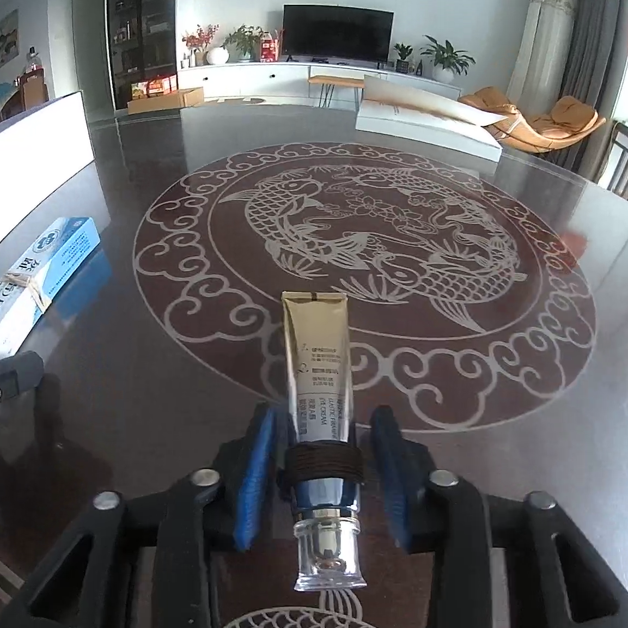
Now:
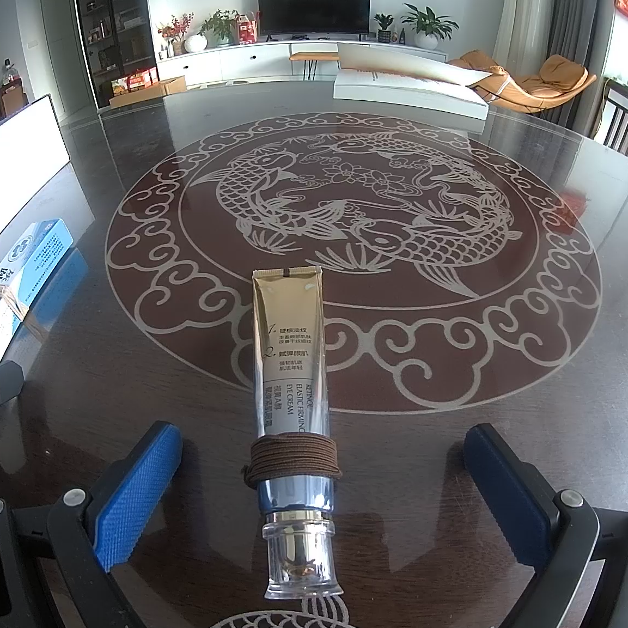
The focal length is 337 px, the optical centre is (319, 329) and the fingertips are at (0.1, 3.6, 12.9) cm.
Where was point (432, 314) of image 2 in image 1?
[444, 345]
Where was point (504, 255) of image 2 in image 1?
[509, 295]
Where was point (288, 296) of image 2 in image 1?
[316, 318]
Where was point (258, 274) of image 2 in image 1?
[287, 296]
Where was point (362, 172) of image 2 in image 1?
[383, 207]
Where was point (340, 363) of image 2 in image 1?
[362, 383]
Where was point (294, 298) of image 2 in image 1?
[322, 321]
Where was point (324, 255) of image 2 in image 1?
[348, 283]
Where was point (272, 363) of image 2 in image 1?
[305, 378]
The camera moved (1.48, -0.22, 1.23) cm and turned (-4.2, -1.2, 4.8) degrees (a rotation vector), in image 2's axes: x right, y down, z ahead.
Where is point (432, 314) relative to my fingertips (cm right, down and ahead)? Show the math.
Same point in image 1: (444, 345)
Lens distortion: too large to triangulate
Depth by eye ~ 14.9 cm
Right of the camera ~ 5.2 cm
Down from the camera ~ -0.7 cm
From the fingertips = (right, down, depth) - fingertips = (5.2, -0.7, 14.9) - (0.1, 3.6, 12.9) = (5.1, -4.3, 2.0) cm
Would the fingertips close on that exact spot? no
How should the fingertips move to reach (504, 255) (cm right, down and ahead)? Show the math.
Same point in image 1: (509, 295)
Lens distortion: too large to triangulate
Depth by eye ~ 17.6 cm
Right of the camera ~ 11.0 cm
Down from the camera ~ -4.4 cm
From the fingertips = (right, down, depth) - fingertips = (11.0, -4.4, 17.6) - (0.1, 3.6, 12.9) = (10.9, -8.0, 4.7) cm
Would the fingertips close on that exact spot? no
